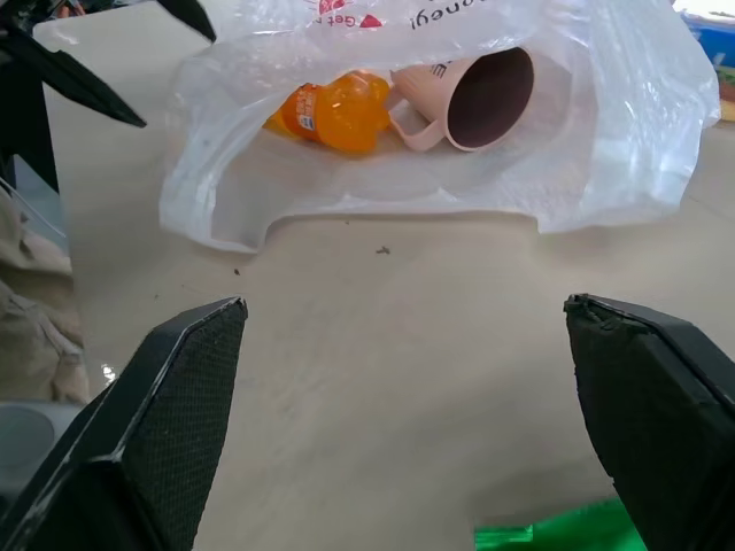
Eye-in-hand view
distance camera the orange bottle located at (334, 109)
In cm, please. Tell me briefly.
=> Close to 31.8cm.
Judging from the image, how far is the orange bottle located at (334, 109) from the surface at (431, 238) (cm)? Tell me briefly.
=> Around 12.1cm.
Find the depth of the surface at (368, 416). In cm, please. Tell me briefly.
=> Looks like 20.2cm.
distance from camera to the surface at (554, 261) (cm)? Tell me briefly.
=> 24.7cm from the camera.
